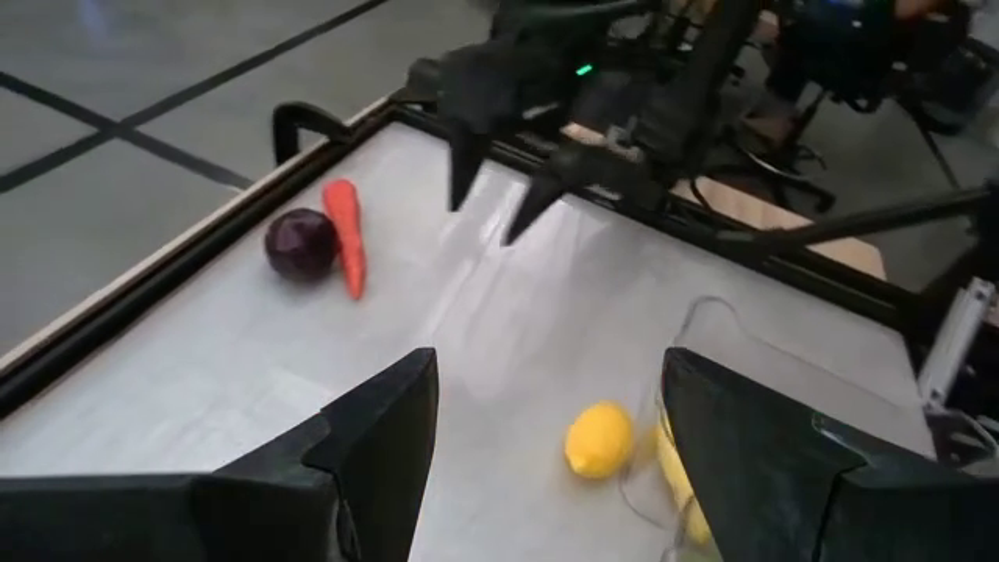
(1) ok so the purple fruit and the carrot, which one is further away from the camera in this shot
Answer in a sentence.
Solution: The more distant is the carrot.
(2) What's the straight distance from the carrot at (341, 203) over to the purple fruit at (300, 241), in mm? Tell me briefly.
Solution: 85 mm or so.
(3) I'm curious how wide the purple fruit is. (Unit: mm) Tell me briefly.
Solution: The purple fruit: about 62 mm.
